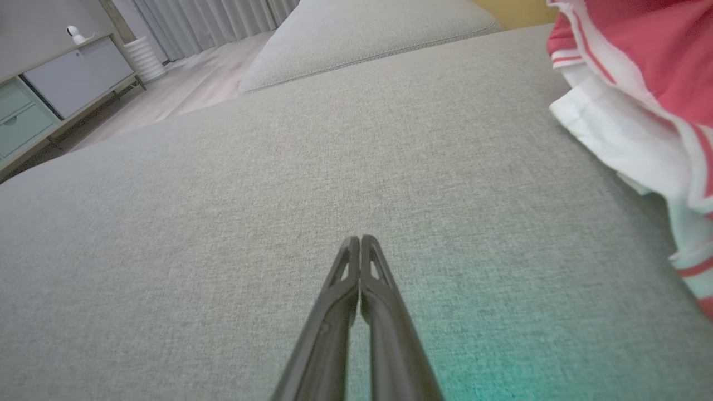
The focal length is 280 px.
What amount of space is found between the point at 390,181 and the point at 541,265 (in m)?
0.09

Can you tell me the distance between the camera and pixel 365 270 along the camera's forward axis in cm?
8.4

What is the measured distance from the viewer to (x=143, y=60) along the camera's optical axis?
2.54 m

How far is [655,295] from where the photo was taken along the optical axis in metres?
0.10

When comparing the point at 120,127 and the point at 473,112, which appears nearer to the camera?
the point at 473,112

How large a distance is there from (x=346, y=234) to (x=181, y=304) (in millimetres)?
95

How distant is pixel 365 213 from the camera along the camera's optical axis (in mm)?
154

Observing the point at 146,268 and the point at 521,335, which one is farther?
the point at 146,268

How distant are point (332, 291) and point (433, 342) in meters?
0.06

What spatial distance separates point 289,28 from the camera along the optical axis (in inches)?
29.74

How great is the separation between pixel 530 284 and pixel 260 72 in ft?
2.01

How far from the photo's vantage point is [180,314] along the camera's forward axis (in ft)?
0.46

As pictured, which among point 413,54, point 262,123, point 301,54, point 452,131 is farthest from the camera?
point 301,54

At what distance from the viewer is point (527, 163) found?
15.3 centimetres

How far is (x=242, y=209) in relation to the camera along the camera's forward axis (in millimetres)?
178

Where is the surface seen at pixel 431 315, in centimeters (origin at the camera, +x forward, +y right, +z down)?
(11.5, 3.1, 3.9)

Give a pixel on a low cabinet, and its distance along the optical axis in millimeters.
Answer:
(62, 94), 1722 millimeters

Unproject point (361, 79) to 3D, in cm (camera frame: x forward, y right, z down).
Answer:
(28.5, 0.5, -15.0)
